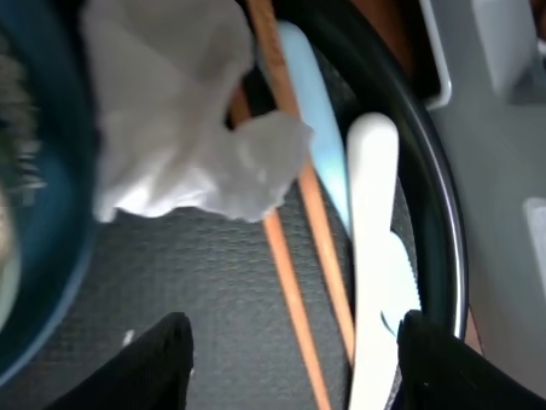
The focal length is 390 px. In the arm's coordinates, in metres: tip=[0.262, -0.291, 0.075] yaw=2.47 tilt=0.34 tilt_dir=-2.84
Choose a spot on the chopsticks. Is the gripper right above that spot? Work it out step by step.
Chopsticks: pixel (283, 261)
Spot straight below the gripper: (258, 239)
Offset right in the picture ≈ 0.010 m
Offset up in the picture ≈ -0.010 m
Picture right, in the arm's axes = (cos(yaw), sin(yaw)) = (cos(2.47), sin(2.47)) = (-0.783, 0.622)
Picture up, in the arm's axes = (-sin(yaw), cos(yaw)) = (-0.622, -0.783)
Move = offset right × picture right + offset up × picture up = 0.010 × (-0.783, 0.622) + (-0.010) × (-0.622, -0.783) = (-0.002, 0.014) m
Goal = tip + move = (0.262, -0.291) + (-0.002, 0.014) = (0.260, -0.277) m
Length of the move = √((-0.002)² + 0.014²) = 0.014 m
Lined up (within 0.02 m)? 0.014 < 0.02, so yes
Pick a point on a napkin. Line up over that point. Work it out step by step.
Napkin: pixel (179, 108)
Spot straight below the gripper: (258, 239)
Offset right in the picture ≈ -0.028 m
Offset up in the picture ≈ 0.054 m
Picture right, in the arm's axes = (cos(yaw), sin(yaw)) = (cos(2.47), sin(2.47)) = (-0.783, 0.622)
Picture up, in the arm's axes = (-sin(yaw), cos(yaw)) = (-0.622, -0.783)
Move = offset right × picture right + offset up × picture up = -0.028 × (-0.783, 0.622) + 0.054 × (-0.622, -0.783) = (-0.012, -0.060) m
Goal = tip + move = (0.262, -0.291) + (-0.012, -0.060) = (0.250, -0.351) m
Length of the move = √((-0.012)² + (-0.060)²) = 0.061 m
Lined up to begin with (within 0.02 m)? 0.061 ≥ 0.02, so no
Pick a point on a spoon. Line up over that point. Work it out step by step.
Spoon: pixel (372, 217)
Spot straight below the gripper: (258, 239)
Offset right in the picture ≈ 0.046 m
Offset up in the picture ≈ 0.011 m
Picture right, in the arm's axes = (cos(yaw), sin(yaw)) = (cos(2.47), sin(2.47)) = (-0.783, 0.622)
Picture up, in the arm's axes = (-sin(yaw), cos(yaw)) = (-0.622, -0.783)
Move = offset right × picture right + offset up × picture up = 0.046 × (-0.783, 0.622) + 0.011 × (-0.622, -0.783) = (-0.043, 0.020) m
Goal = tip + move = (0.262, -0.291) + (-0.043, 0.020) = (0.219, -0.271) m
Length of the move = √((-0.043)² + 0.020²) = 0.047 m
Lined up to begin with (within 0.02 m)? 0.047 ≥ 0.02, so no
